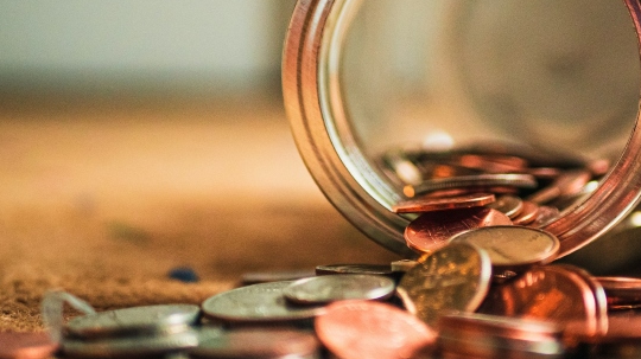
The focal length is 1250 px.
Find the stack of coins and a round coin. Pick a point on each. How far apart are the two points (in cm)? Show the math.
Stack of coins: at (132, 332), depth ≈ 19.0 cm
Round coin: at (134, 321), depth ≈ 19.4 cm
Difference across the image ≈ 0.1 cm
Depth difference = 19.4 − 19.0 = 0.4 cm
Distance = √(difference across the image² + depth difference²) = √(0.1² + 0.4²) = 0.4 cm
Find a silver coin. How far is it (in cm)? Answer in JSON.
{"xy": [128, 346], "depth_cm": 18.8}
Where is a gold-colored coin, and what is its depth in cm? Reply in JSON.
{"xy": [446, 282], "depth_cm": 20.3}
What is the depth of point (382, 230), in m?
0.24
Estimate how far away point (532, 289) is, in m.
0.20
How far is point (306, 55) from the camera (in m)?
0.23
